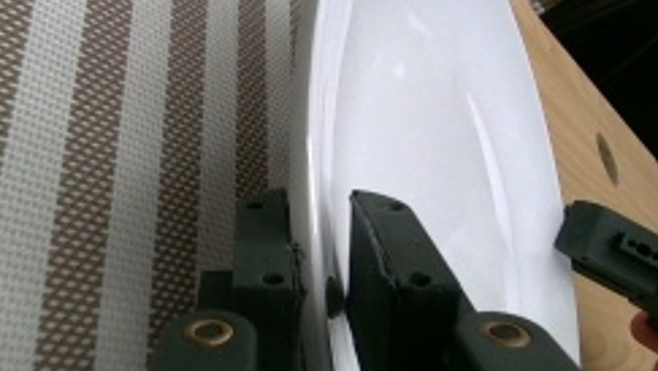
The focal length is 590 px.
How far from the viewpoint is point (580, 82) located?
525mm

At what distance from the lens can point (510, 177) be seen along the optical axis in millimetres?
241

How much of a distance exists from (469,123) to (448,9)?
0.043 m

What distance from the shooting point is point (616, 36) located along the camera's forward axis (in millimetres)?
1528

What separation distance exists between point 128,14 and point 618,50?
5.287 ft

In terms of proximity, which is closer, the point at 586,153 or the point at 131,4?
the point at 131,4

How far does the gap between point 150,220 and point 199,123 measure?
3.1 centimetres

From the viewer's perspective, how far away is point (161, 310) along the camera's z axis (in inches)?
4.64

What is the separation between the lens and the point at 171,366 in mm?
59

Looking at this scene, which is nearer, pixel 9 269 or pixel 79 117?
pixel 9 269

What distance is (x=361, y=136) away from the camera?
0.523ft

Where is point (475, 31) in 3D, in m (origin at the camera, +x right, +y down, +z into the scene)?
(0.052, -0.056, 0.221)

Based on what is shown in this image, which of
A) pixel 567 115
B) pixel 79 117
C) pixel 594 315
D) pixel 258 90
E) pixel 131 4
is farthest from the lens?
pixel 567 115

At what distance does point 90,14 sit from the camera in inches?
4.97

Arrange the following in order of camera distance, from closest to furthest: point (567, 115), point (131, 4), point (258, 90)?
1. point (131, 4)
2. point (258, 90)
3. point (567, 115)

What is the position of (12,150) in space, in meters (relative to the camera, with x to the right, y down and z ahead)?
(-0.058, -0.007, 0.103)

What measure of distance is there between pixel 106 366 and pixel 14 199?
0.035 m

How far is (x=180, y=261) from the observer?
0.126 meters

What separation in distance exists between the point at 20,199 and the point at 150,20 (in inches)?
2.32

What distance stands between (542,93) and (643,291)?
0.661ft

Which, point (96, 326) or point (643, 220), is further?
point (643, 220)

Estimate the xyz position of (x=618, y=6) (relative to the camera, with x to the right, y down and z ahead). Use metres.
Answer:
(0.687, -0.425, 1.494)

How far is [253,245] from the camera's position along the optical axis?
8.3 cm
